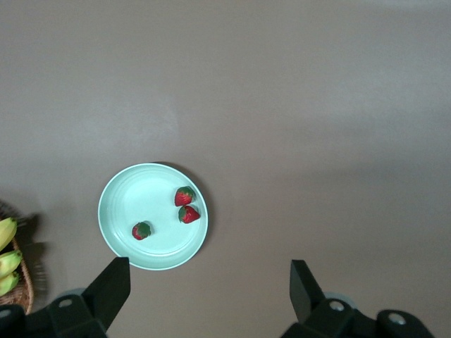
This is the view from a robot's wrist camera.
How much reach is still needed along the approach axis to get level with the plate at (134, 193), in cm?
33.3 cm
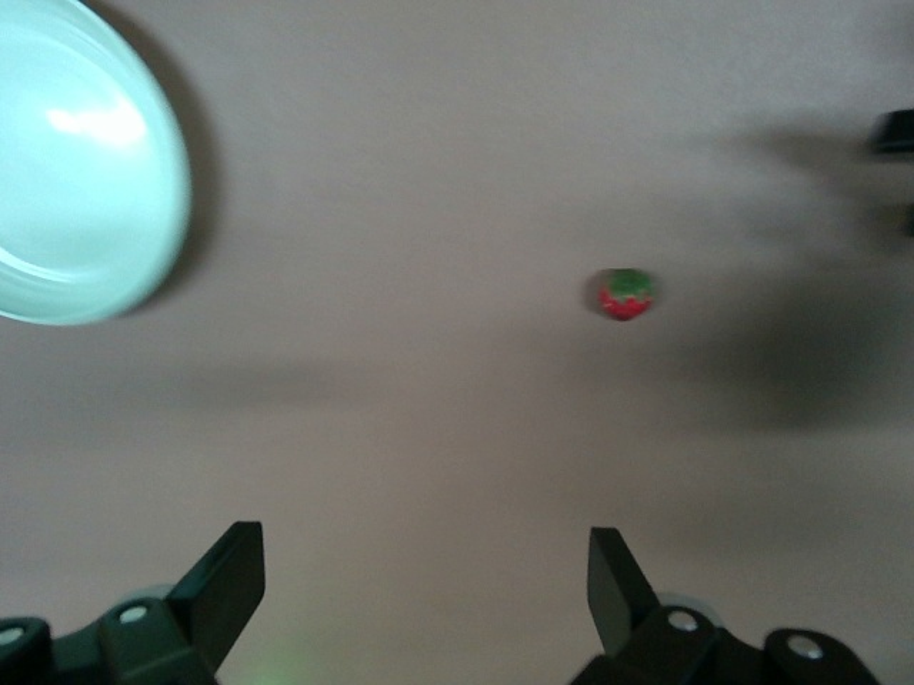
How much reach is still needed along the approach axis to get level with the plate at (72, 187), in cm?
18.7 cm
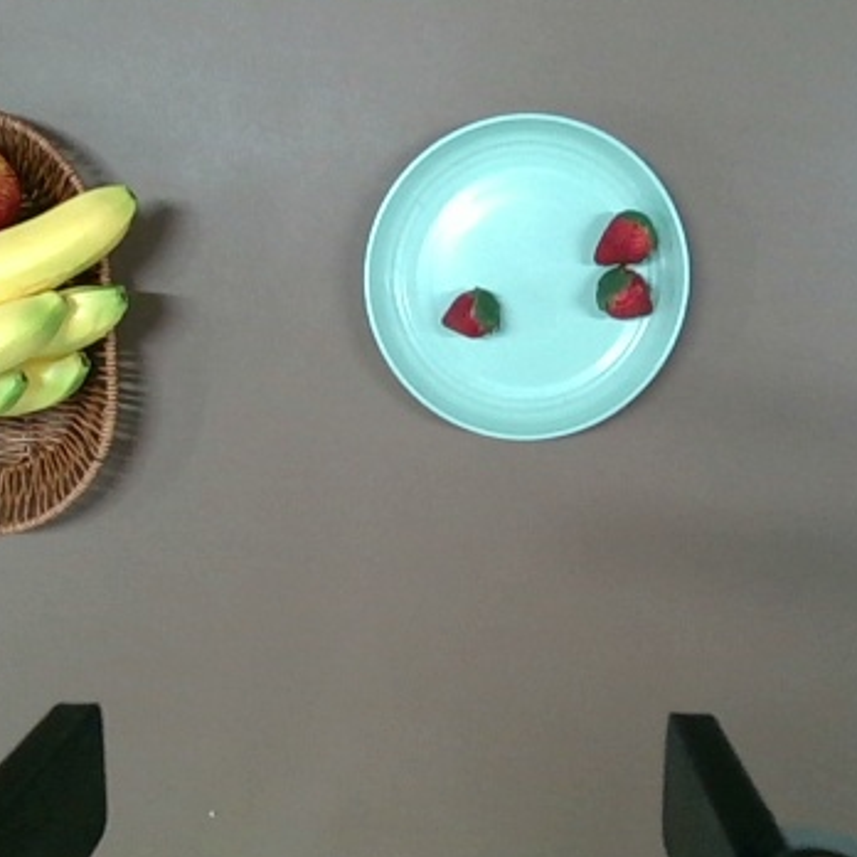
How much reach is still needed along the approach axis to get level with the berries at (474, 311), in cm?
42.5 cm
